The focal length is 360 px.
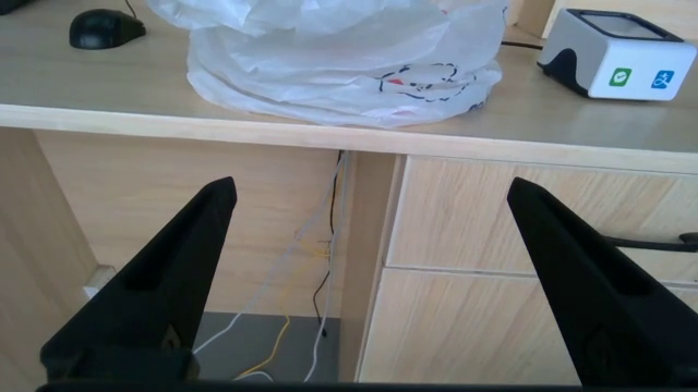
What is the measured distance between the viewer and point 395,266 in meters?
0.368

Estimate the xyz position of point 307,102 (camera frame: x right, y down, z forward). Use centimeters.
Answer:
(-2.8, -7.3, 25.7)

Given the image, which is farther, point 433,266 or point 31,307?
point 31,307

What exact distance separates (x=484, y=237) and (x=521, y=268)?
0.067 metres

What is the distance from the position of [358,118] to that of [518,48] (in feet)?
1.146

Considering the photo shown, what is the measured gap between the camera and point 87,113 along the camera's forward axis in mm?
271

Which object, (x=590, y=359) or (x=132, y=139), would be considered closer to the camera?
(x=590, y=359)

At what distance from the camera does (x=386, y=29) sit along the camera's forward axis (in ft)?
0.718

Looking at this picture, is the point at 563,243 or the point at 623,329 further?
the point at 563,243

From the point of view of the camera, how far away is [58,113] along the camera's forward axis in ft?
0.892

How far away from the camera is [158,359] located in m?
0.064

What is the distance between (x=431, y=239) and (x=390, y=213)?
0.049 metres

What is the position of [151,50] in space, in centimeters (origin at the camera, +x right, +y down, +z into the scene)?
(-21.4, -16.9, 38.7)

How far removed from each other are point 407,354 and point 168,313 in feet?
1.426

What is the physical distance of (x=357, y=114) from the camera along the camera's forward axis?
0.263 metres

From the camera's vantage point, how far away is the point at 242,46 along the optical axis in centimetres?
22.5

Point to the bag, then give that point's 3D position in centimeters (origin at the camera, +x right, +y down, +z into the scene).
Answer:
(339, 49), at (-0.4, -10.1, 23.0)

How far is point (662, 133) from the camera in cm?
30.1
